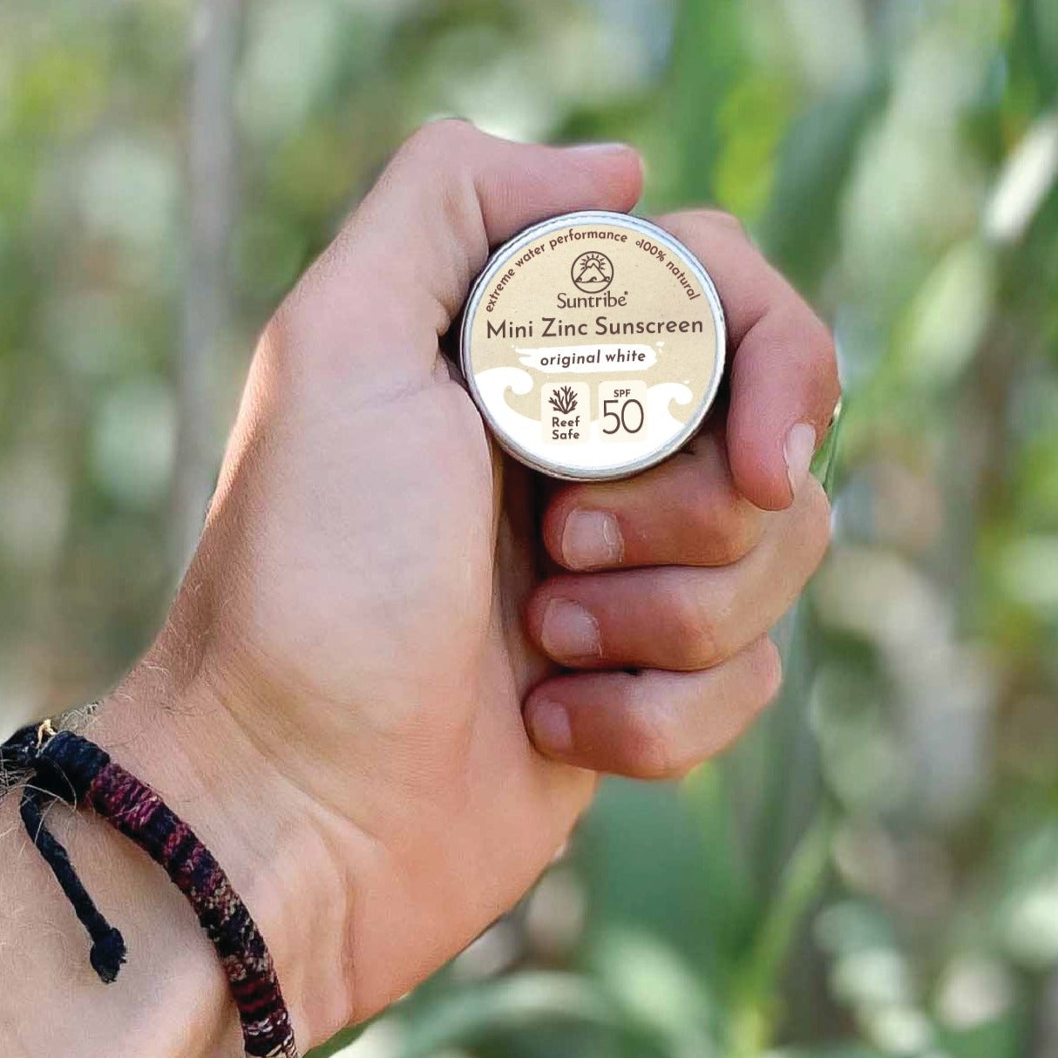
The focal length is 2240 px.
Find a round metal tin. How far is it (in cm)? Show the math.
Location: (593, 346)
Edge pixels: (564, 478), (621, 215)
Apparent span = sqrt((621 - 564)^2 + (478 - 215)^2) = 269 px
Physical span: about 4.4 cm
Depth = focal length * physical span / apparent span = 2240 * 4.4 / 269 = 36.6 cm
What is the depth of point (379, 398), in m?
0.364
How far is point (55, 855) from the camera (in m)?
0.326
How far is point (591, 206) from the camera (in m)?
0.382
